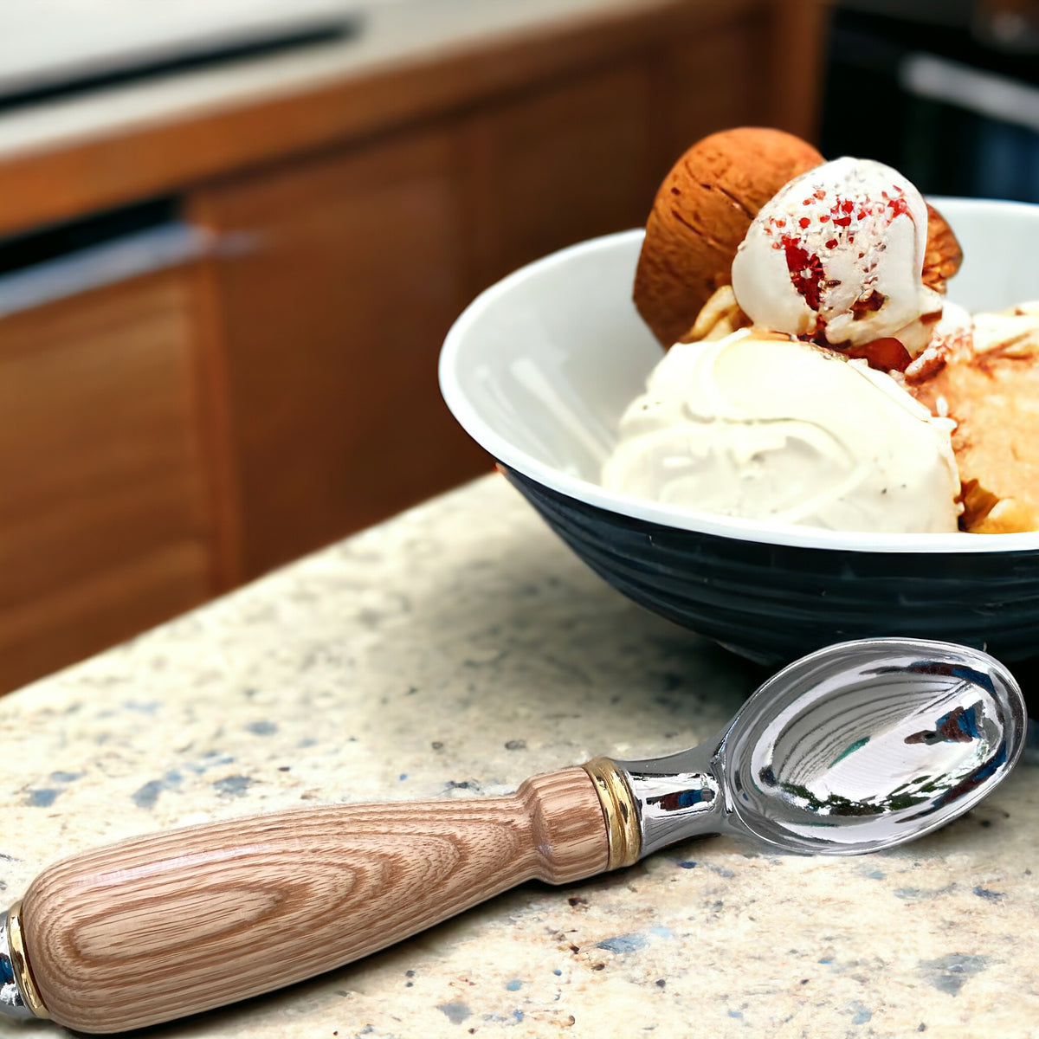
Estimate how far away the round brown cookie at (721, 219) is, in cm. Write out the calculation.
Edge pixels: (796, 135), (650, 330)
Real size ~ 5.6 cm
Size in pixels = sqrt((796 - 650)**2 + (330 - 135)**2) = 244 px
Focal length ~ 2500 px
Distance from the camera = focal length * real size / size in pixels = 2500 * 5.6 / 244 = 57.4 cm
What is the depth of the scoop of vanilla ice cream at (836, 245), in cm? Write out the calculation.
Edge pixels: (734, 295), (940, 295)
Real size ~ 4.5 cm
Size in pixels = 940 - 734 = 206 px
Distance from the camera = focal length * real size / size in pixels = 2500 * 4.5 / 206 = 54.6 cm
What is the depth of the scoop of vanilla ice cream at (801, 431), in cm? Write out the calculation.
Edge pixels: (619, 422), (957, 470)
Real size ~ 7.3 cm
Size in pixels = sqrt((957 - 619)**2 + (470 - 422)**2) = 341 px
Distance from the camera = focal length * real size / size in pixels = 2500 * 7.3 / 341 = 53.5 cm
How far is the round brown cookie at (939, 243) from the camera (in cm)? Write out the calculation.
Edge pixels: (927, 203), (943, 294)
Real size ~ 2.1 cm
Size in pixels = sqrt((943 - 927)**2 + (294 - 203)**2) = 92 px
Distance from the camera = focal length * real size / size in pixels = 2500 * 2.1 / 92 = 57.1 cm
